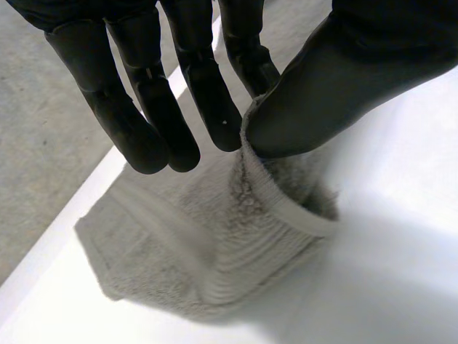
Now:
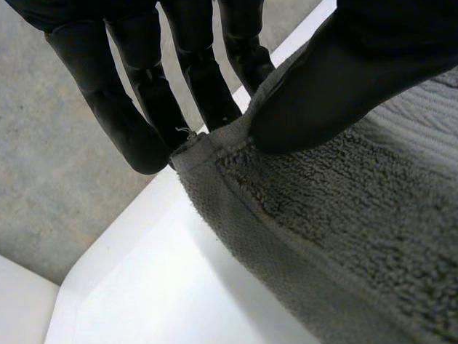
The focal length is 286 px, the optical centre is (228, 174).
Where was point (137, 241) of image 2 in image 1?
[35, 282]
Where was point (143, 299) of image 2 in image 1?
[38, 329]
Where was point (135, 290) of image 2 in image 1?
[32, 324]
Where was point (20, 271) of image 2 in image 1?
out of view
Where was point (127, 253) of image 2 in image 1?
[27, 295]
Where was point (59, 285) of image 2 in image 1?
out of view
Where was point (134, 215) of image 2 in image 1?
[35, 259]
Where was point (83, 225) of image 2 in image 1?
out of view
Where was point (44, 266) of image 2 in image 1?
out of view
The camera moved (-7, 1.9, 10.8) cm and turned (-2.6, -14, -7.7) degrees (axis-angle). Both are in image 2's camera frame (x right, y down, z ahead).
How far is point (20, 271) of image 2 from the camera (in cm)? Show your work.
In image 1: out of view, so can't triangulate
Depth by eye ≈ 44.2 cm
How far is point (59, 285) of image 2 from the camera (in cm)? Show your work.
In image 1: out of view, so can't triangulate
Depth by eye ≈ 48.8 cm
